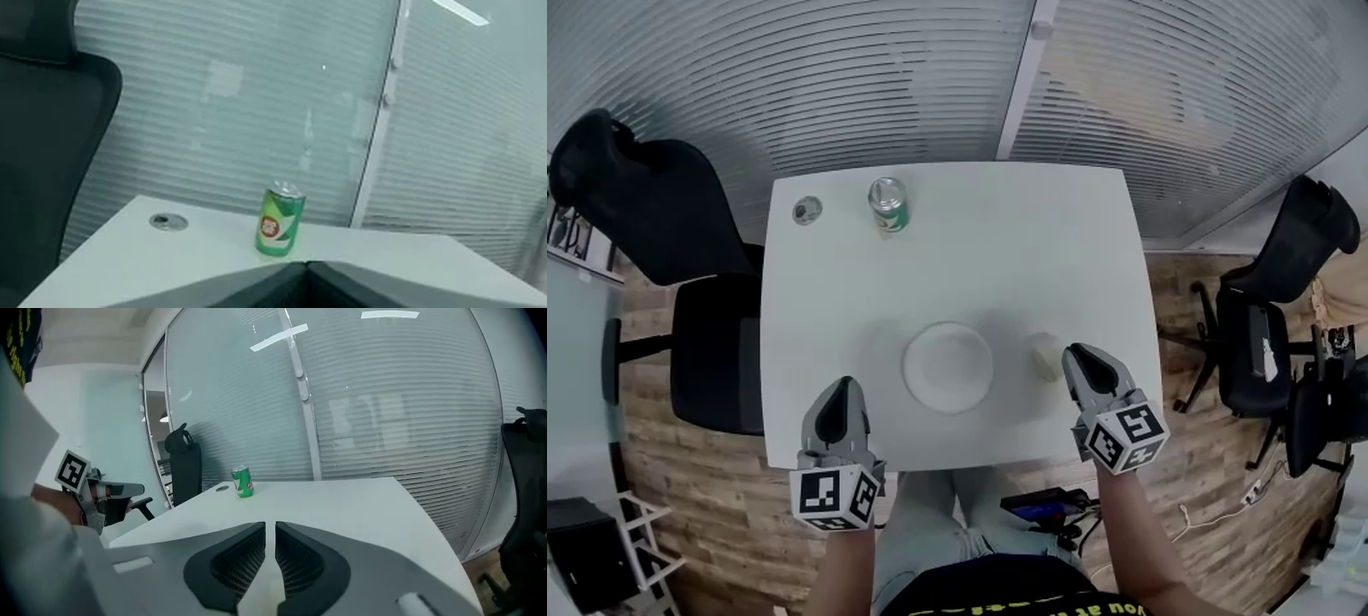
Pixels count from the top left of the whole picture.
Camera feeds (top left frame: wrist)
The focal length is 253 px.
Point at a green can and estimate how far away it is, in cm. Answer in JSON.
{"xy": [279, 219], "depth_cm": 37.1}
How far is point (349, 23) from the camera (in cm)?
58.5
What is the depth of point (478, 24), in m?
0.687
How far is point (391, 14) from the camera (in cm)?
60.8
